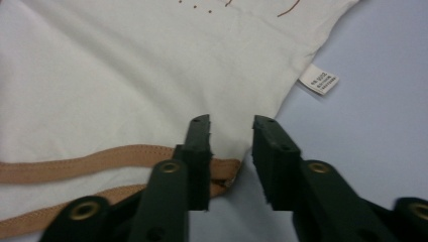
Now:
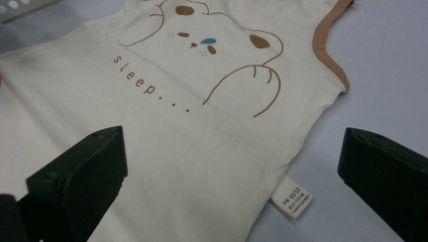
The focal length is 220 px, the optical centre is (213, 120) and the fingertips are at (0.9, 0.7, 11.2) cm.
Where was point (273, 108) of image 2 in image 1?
[296, 9]
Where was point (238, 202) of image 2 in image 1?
[268, 83]
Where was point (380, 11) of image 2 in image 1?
out of view
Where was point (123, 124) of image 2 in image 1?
[144, 25]
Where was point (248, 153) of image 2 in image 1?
[275, 46]
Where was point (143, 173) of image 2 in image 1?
[171, 63]
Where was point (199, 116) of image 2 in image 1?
[222, 16]
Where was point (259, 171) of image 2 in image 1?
[287, 60]
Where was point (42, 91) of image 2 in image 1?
out of view
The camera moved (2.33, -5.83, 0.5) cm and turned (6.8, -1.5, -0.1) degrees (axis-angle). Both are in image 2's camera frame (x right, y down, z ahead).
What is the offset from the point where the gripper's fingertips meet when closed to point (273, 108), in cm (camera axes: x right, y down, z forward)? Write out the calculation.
Match in image 1: (296, 9)
Lens distortion: small
Without the rotation = (296, 9) rotated by (-6.8, 1.5, 0.1) degrees = (298, 39)
Shift in y = 39 - 108 = -69 px
Pixels from centre = 39 - 120 = -81 px
Depth = (focal length * move down - pixels from centre * move ahead) / shift = (220 * (-5.83) - (-81) * 0.5) / (-69) = (-1282.6 - (-40.5)) / (-69) = -1242.1 / (-69) = 18.0 cm
Right of the camera = (x - centre x) * depth / focal length = (273 - 213) * 18.0 / 220 = 4.9 cm
Down from the camera = (y - centre y) * depth / focal length = (108 - 120) * 18.0 / 220 = -1.0 cm
From the fingertips = (right, down, depth) - fingertips = (4.9, -1.0, 18.0) - (0.9, 0.7, 11.2) = (4.0, -1.7, 6.8) cm
Between the fingers? no
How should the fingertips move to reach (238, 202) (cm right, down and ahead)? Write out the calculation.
Match in image 1: (268, 83)
Lens distortion: small
Without the rotation = (268, 83) rotated by (-6.8, 1.5, 0.1) degrees = (273, 109)
Shift in y = 109 - 202 = -93 px
Pixels from centre = 109 - 120 = -11 px
Depth = (focal length * move down - pixels from centre * move ahead) / shift = (220 * (-5.83) - (-11) * 0.5) / (-93) = (-1282.6 - (-5.5)) / (-93) = -1277.1 / (-93) = 13.7 cm
Right of the camera = (x - centre x) * depth / focal length = (238 - 213) * 13.7 / 220 = 1.6 cm
Down from the camera = (y - centre y) * depth / focal length = (202 - 120) * 13.7 / 220 = 5.1 cm
From the fingertips = (right, down, depth) - fingertips = (1.6, 5.1, 13.7) - (0.9, 0.7, 11.2) = (0.7, 4.4, 2.5) cm
Between the fingers? no
